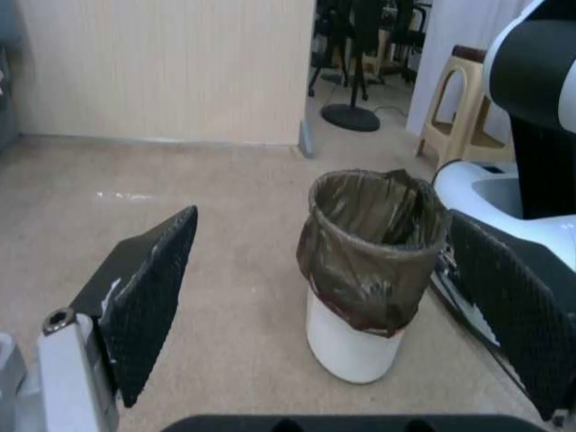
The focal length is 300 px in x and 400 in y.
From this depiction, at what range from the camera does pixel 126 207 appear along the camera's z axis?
92.3cm

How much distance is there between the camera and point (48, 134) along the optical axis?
1229 millimetres

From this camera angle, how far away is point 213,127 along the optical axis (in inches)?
54.81

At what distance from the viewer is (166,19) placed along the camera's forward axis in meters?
1.20

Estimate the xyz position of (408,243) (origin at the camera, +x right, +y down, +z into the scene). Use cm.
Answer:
(24.6, 4.2, 61.7)

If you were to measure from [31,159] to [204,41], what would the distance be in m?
0.72

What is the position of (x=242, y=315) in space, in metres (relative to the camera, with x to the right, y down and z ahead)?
(-0.101, 0.167, 0.674)

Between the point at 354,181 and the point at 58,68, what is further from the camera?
the point at 58,68

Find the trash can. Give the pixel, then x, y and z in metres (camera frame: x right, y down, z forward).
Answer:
(367, 272), at (0.121, 0.065, 0.460)

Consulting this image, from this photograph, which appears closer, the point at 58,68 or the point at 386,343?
the point at 386,343

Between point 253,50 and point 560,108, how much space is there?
1085 mm

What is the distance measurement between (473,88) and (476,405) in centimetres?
109.3

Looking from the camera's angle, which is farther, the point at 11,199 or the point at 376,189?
the point at 11,199

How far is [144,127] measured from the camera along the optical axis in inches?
51.83

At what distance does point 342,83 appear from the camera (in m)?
2.97

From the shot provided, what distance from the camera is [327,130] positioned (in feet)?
5.94

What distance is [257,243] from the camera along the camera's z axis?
0.88 metres

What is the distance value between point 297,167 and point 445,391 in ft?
2.98
